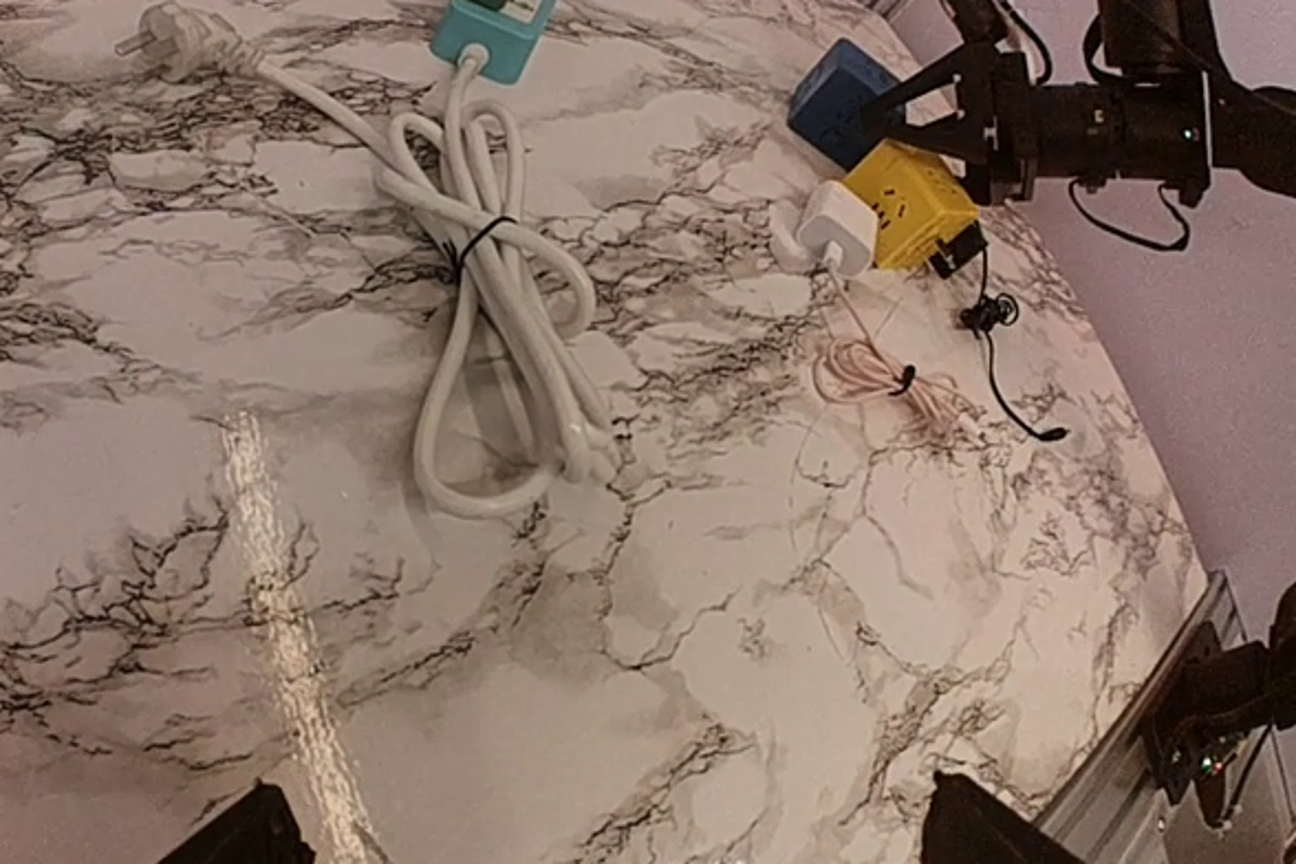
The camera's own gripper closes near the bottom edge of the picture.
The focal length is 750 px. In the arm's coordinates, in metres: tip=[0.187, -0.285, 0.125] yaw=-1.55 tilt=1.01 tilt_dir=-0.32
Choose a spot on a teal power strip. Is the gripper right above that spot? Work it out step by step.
Teal power strip: pixel (510, 29)
Spot straight below the gripper: (417, 821)
Gap right in the picture ≈ -0.002 m
Gap up in the picture ≈ 0.329 m
Picture right, in the arm's axes = (cos(yaw), sin(yaw)) = (cos(-1.55), sin(-1.55)) = (0.021, -1.000)
Picture up, in the arm's axes = (-sin(yaw), cos(yaw)) = (1.000, 0.021)
Move = gap right * picture right + gap up * picture up = -0.002 * (0.021, -1.000) + 0.329 * (1.000, 0.021) = (0.329, 0.009) m
Target = tip + move = (0.187, -0.285) + (0.329, 0.009) = (0.516, -0.276) m
Distance to move = sqrt(0.329^2 + 0.009^2) = 0.329 m
Lined up (within 0.02 m)? 0.329 >= 0.02, so no
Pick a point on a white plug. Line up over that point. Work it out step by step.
White plug: pixel (834, 232)
Spot straight below the gripper: (417, 821)
Gap right in the picture ≈ 0.194 m
Gap up in the picture ≈ 0.288 m
Picture right, in the arm's axes = (cos(yaw), sin(yaw)) = (cos(-1.55), sin(-1.55)) = (0.021, -1.000)
Picture up, in the arm's axes = (-sin(yaw), cos(yaw)) = (1.000, 0.021)
Move = gap right * picture right + gap up * picture up = 0.194 * (0.021, -1.000) + 0.288 * (1.000, 0.021) = (0.292, -0.188) m
Target = tip + move = (0.187, -0.285) + (0.292, -0.188) = (0.479, -0.473) m
Distance to move = sqrt(0.292^2 + (-0.188)^2) = 0.347 m
Already lined up (within 0.02 m)? 0.347 >= 0.02, so no
